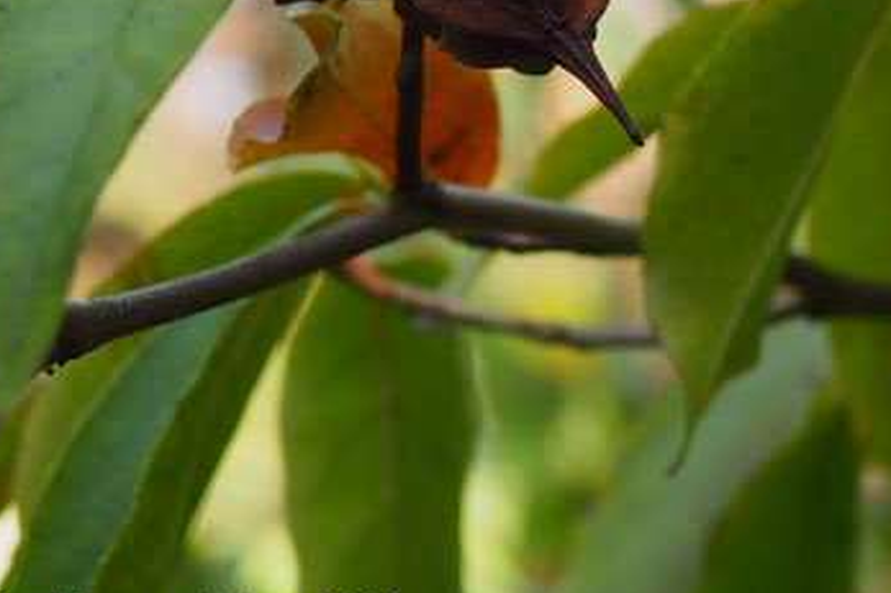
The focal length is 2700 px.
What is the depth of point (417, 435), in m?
0.25
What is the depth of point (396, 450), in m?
0.25
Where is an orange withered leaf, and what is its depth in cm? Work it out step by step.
Pixel: (373, 101)
Edges: (250, 106), (499, 116)
Size in pixels = sqrt((499 - 250)**2 + (116 - 106)**2) = 249 px
Actual size ~ 1.8 cm
Depth = focal length * actual size / size in pixels = 2700 * 1.8 / 249 = 19.5 cm
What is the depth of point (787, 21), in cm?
20.6
